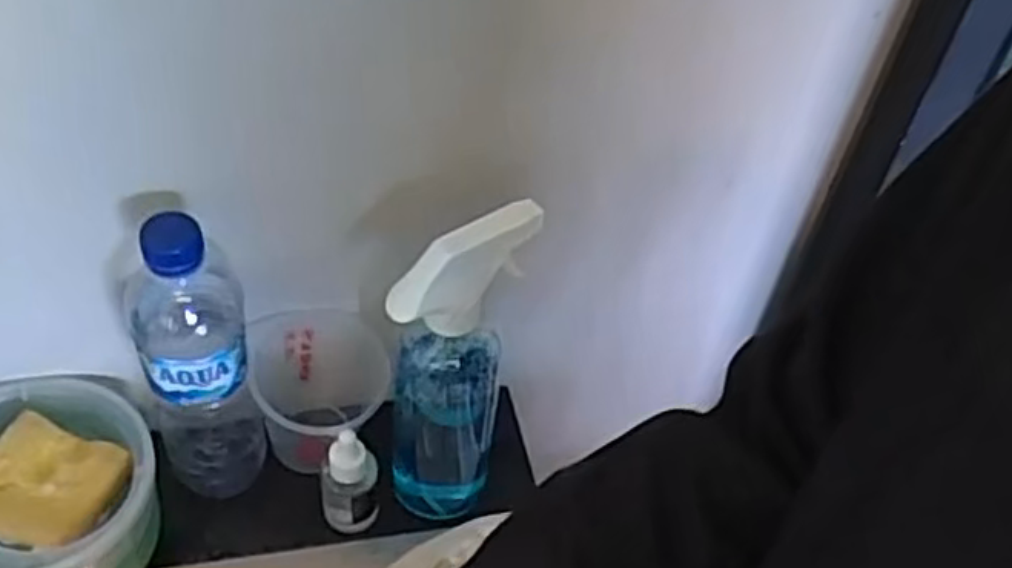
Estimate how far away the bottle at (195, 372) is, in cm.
59.1
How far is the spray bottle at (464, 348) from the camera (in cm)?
59.6
